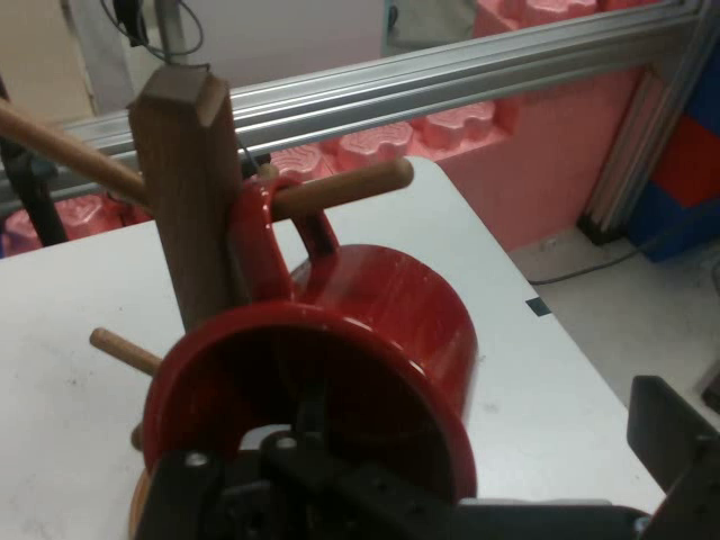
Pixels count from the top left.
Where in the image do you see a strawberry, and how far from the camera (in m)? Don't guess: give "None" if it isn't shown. None
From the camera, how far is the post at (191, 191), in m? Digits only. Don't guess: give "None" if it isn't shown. 0.195
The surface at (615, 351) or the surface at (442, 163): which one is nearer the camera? surface at (442, 163)
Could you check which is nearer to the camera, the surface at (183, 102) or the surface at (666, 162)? surface at (183, 102)
